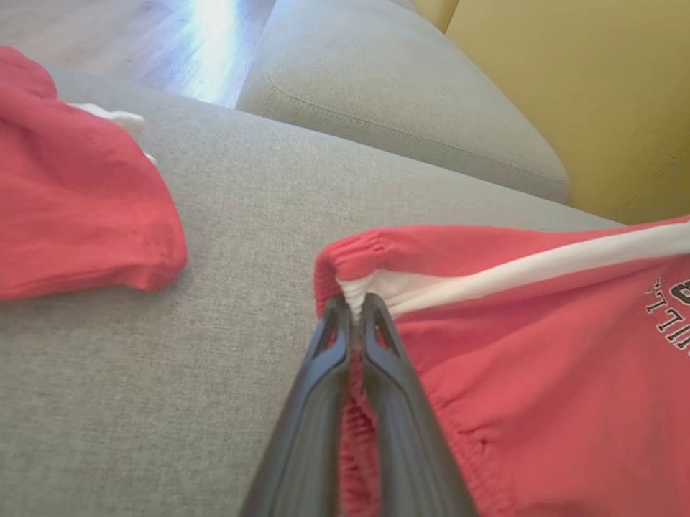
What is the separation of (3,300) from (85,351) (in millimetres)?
38

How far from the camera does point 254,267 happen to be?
0.17 metres

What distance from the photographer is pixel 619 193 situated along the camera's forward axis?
0.57m

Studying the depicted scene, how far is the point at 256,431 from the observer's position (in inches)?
4.79

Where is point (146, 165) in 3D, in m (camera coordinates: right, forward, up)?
(-0.086, 0.155, 0.041)

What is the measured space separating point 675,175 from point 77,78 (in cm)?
76.0

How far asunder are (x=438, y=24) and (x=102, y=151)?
162.1 cm

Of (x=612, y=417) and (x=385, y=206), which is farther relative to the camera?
(x=385, y=206)

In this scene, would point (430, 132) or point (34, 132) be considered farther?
point (430, 132)

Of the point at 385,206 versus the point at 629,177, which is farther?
the point at 629,177

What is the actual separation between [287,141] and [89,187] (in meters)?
0.16

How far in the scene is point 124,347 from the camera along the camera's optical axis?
12.9 centimetres

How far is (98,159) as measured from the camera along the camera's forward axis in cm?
14.6

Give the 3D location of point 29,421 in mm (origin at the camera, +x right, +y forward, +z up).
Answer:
(-99, 105, -51)

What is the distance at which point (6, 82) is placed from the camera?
0.14 metres

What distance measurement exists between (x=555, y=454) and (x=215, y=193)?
0.21m

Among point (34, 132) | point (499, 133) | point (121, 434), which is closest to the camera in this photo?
point (121, 434)

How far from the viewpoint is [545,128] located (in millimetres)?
736

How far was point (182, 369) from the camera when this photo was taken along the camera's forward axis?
5.09 inches

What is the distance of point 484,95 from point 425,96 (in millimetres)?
213

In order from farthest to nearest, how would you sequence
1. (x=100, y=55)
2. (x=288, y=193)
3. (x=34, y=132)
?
1. (x=100, y=55)
2. (x=288, y=193)
3. (x=34, y=132)

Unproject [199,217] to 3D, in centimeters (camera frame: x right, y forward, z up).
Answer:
(-7.7, 18.7, 2.2)

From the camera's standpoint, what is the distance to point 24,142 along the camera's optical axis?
0.14m
